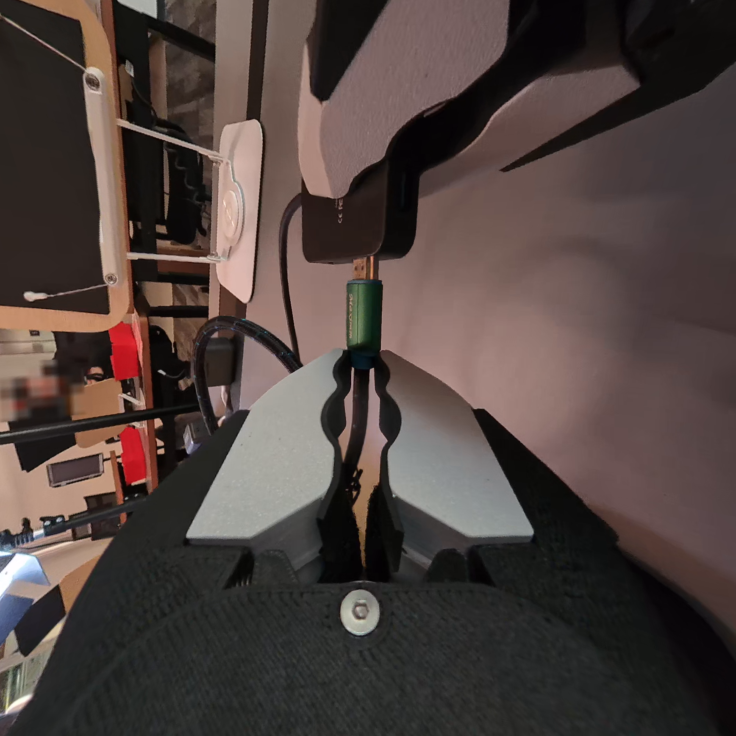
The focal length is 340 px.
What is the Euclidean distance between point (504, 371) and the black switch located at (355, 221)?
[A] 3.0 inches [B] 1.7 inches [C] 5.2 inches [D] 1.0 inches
C

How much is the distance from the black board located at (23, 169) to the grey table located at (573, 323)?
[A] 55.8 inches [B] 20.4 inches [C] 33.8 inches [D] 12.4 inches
B

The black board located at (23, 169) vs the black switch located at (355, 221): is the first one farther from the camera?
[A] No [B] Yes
B

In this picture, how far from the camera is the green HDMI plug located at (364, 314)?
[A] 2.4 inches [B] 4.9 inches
B

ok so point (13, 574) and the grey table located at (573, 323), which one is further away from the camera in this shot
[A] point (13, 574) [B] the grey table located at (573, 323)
A

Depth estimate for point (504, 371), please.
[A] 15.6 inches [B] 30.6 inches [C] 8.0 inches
C

